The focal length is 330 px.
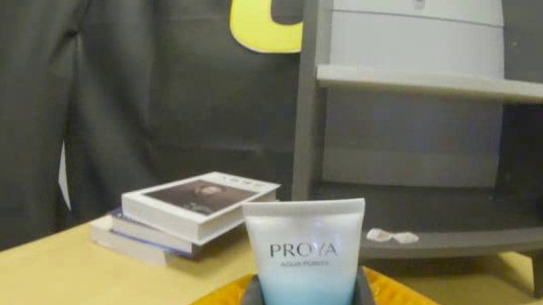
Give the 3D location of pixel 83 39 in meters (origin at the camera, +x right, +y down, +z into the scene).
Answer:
(-0.514, -0.322, 0.720)

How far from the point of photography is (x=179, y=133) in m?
0.706

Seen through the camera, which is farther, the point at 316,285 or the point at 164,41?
the point at 164,41

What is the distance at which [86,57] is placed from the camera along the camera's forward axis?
2.367 ft

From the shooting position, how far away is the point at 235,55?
0.660 m

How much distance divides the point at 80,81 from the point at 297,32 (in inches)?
22.43

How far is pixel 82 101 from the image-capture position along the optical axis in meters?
0.728

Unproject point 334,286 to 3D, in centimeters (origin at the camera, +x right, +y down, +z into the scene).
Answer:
(2.4, 6.3, 12.1)

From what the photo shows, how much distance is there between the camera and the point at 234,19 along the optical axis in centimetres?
64.2

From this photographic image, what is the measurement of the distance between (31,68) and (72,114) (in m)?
0.218

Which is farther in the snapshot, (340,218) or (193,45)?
(193,45)

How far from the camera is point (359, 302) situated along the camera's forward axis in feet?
0.379

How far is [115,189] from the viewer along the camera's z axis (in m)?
0.753

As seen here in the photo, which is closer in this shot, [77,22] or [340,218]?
[340,218]

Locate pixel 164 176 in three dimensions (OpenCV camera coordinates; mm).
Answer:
(-250, 67, 731)

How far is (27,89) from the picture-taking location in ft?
2.340

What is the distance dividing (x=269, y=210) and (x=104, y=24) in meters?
0.817

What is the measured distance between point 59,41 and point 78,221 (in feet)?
1.837

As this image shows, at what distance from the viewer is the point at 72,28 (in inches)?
27.89

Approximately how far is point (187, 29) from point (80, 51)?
32.8 cm
